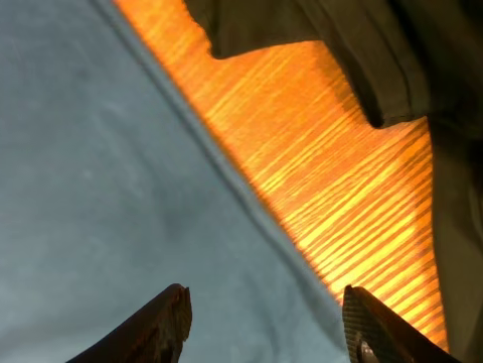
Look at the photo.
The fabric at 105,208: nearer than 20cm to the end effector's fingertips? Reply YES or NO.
YES
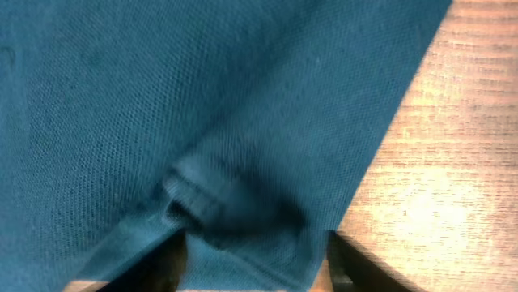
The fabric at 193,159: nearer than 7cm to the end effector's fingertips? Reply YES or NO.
YES
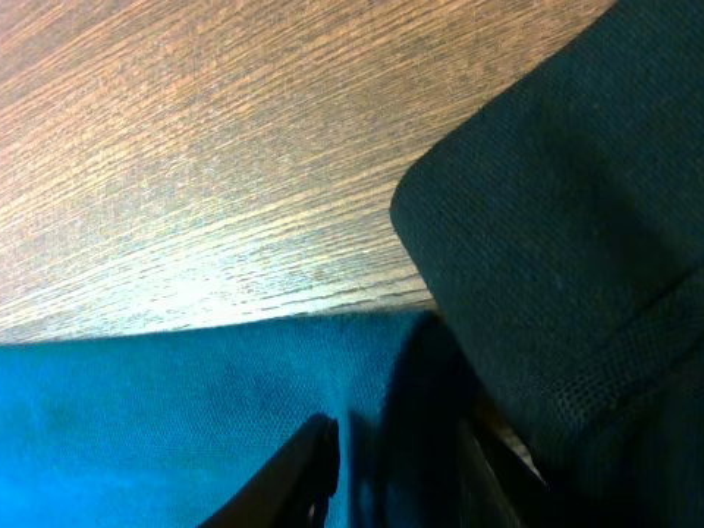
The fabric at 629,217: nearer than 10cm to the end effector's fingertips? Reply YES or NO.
YES
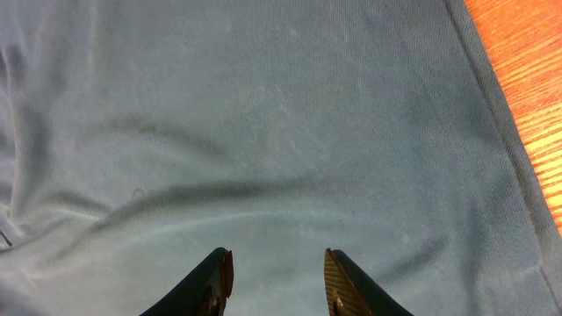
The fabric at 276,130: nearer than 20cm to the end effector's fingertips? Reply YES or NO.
YES
